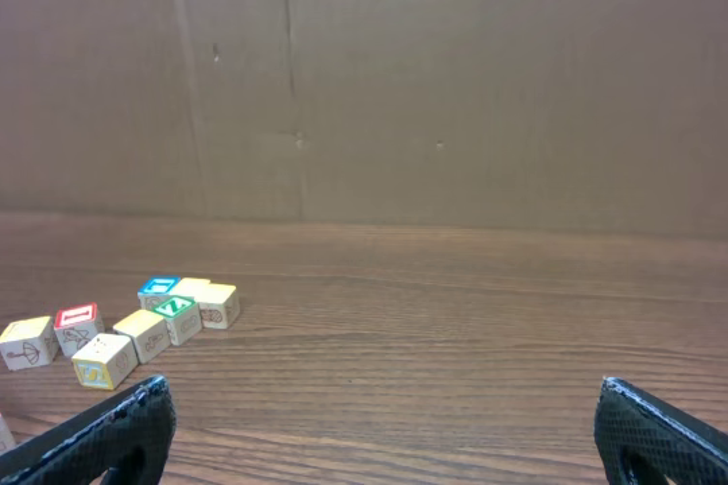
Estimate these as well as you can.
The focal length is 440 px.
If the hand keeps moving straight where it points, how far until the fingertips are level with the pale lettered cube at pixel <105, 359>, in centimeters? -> Still 19.2 centimeters.
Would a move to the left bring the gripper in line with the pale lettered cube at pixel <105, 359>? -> Yes.
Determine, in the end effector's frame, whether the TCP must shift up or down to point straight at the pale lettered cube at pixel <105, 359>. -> Go down.
